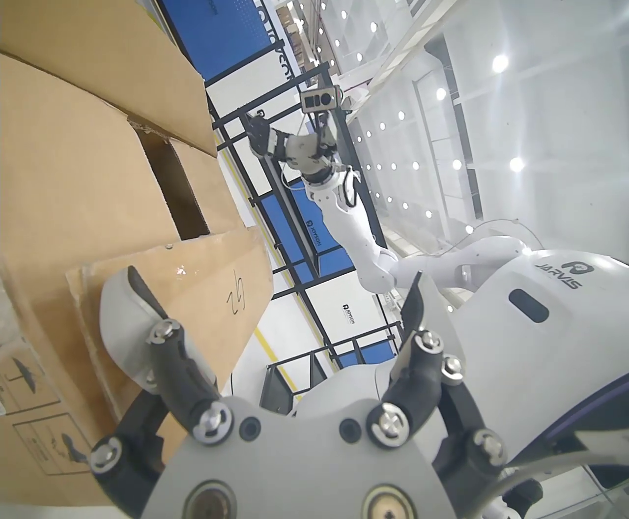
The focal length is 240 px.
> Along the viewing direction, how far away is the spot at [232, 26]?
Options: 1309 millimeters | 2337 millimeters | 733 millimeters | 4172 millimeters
2337 millimeters
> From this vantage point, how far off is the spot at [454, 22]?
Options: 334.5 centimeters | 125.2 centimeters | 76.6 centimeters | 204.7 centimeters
334.5 centimeters
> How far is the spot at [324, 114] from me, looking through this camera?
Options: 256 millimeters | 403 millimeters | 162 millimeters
403 millimeters
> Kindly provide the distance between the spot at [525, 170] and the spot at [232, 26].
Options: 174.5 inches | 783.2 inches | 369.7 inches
174.5 inches
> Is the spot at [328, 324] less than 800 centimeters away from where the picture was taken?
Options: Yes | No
Yes
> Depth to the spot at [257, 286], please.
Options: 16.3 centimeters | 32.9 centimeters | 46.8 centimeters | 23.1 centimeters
32.9 centimeters
